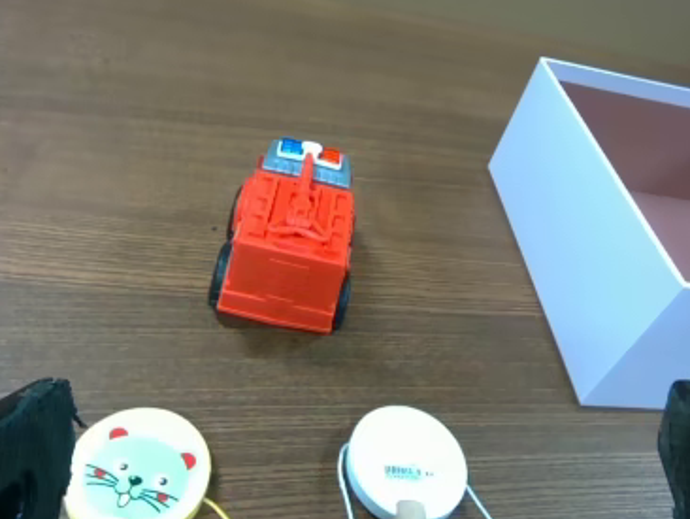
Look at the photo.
Operator: So how far away from us is the red toy truck in this picture in cm?
Robot: Estimated at 24.5 centimeters.
Operator: How far left/right must the TCP travel to sit in line with the red toy truck in cm?
Robot: From here, 3.2 centimeters left.
